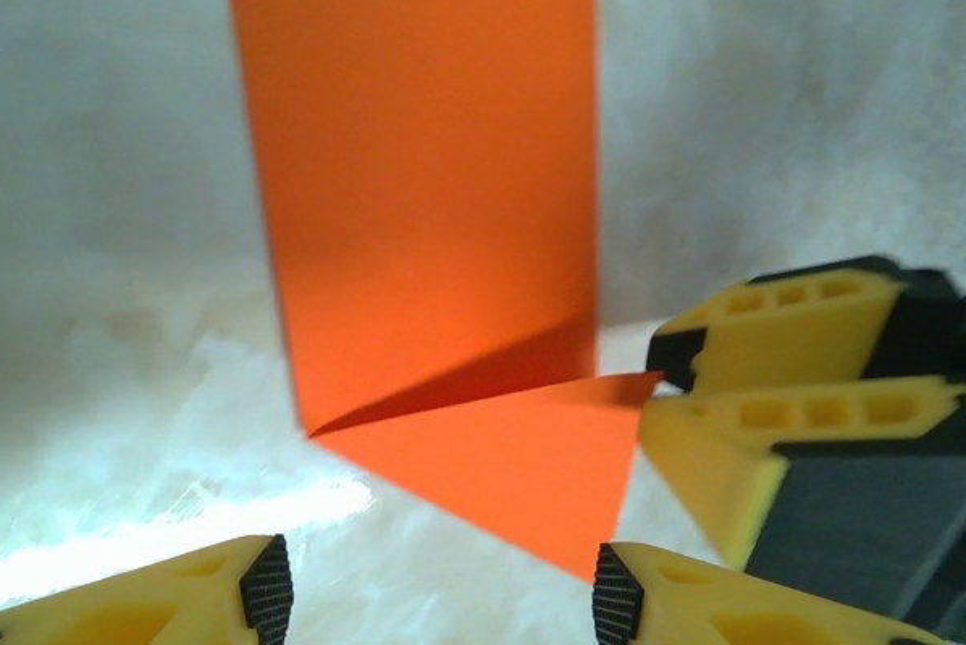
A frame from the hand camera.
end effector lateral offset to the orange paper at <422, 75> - Left 0.2 inches
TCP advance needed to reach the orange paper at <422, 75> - 3.3 inches
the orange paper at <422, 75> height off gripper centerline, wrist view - Up 2.5 inches
